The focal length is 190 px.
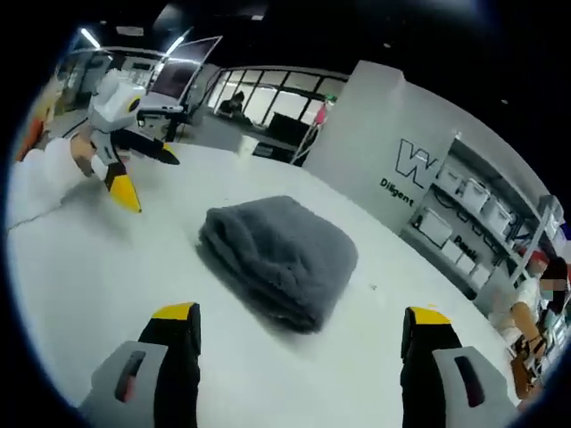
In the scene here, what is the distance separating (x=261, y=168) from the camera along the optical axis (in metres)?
0.690

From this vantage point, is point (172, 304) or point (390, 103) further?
point (390, 103)

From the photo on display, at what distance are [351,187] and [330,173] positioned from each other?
379mm

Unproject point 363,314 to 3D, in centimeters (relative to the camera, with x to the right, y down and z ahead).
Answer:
(10.4, 14.0, 25.1)

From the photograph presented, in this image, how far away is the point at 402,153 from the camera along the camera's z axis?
2104 millimetres

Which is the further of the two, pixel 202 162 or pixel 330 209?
pixel 330 209

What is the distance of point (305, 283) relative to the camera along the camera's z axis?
16.9 cm

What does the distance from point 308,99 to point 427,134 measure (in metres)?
2.537

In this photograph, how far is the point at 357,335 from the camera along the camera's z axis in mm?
208

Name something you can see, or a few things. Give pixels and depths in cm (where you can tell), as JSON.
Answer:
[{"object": "tabletop", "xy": [80, 267]}, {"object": "towel", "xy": [281, 259], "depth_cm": 19.1}]

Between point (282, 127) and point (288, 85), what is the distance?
1.334 meters

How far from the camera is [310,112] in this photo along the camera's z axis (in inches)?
132.34

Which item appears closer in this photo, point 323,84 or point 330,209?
point 330,209

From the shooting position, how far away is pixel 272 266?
7.01 inches

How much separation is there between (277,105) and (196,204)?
442.9cm

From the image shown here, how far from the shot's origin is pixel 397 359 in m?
0.186

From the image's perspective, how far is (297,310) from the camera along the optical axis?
0.528 ft

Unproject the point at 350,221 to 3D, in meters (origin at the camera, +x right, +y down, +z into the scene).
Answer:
(0.187, -0.004, 0.628)
